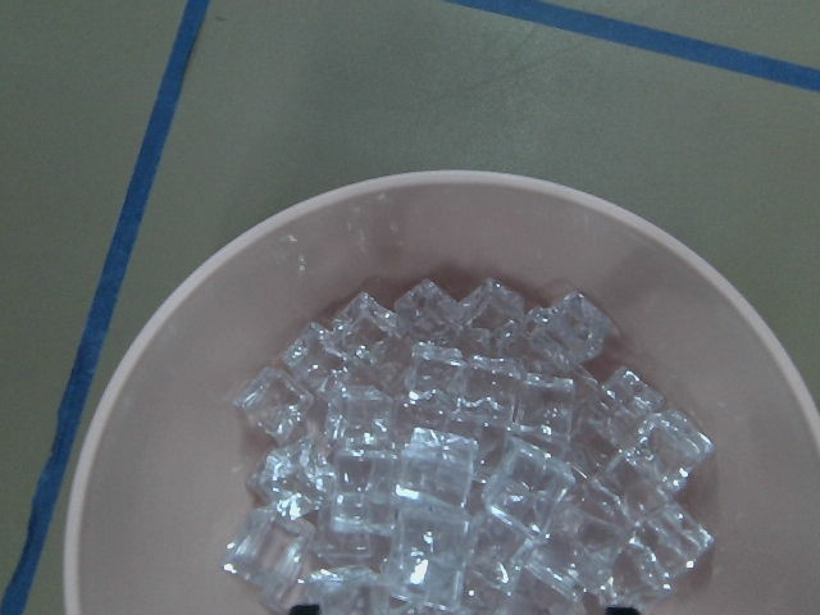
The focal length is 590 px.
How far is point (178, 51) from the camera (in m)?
0.27
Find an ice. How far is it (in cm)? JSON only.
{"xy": [531, 481], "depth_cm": 20.5}
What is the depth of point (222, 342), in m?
0.19
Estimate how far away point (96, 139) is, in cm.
26.2
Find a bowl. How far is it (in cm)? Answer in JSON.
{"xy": [160, 499], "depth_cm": 18.5}
